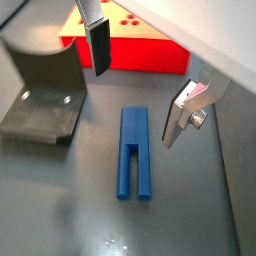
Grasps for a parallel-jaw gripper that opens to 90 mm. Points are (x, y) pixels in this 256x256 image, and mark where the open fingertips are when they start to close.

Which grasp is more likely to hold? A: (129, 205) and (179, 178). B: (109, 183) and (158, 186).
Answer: B

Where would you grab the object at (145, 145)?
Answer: [[111, 150], [157, 150]]

